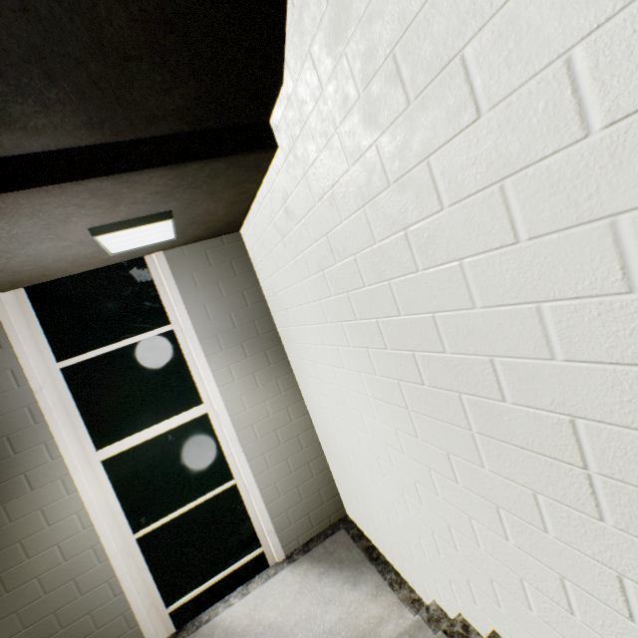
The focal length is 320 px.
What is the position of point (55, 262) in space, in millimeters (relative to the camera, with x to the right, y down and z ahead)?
(-1961, -419, 2373)

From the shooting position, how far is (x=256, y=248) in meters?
3.04

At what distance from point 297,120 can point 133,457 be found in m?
3.20

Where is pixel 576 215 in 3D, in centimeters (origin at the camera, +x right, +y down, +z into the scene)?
(57, -23, 71)

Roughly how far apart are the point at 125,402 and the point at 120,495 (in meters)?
0.87

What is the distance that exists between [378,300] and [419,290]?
0.30 m

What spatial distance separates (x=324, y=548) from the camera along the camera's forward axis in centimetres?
326

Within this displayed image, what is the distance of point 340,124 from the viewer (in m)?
1.31

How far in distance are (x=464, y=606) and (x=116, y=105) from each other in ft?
10.3

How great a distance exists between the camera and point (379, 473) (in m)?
2.31

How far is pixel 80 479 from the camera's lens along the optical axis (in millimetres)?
2717

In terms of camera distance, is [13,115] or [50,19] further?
[13,115]

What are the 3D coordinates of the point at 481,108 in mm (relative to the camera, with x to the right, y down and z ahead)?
(409, -529, 801)

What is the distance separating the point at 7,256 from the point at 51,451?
167 centimetres

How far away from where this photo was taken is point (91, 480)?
2803mm

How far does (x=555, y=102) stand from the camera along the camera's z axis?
2.19ft

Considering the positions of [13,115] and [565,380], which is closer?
[565,380]

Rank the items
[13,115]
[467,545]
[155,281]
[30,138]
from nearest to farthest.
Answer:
1. [13,115]
2. [30,138]
3. [467,545]
4. [155,281]

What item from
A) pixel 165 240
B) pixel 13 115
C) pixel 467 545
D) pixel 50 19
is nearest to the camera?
pixel 50 19

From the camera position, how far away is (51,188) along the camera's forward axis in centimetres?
148

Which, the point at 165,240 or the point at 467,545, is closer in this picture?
the point at 467,545

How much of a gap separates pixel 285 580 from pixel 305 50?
13.2 ft

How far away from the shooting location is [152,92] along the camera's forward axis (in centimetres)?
134
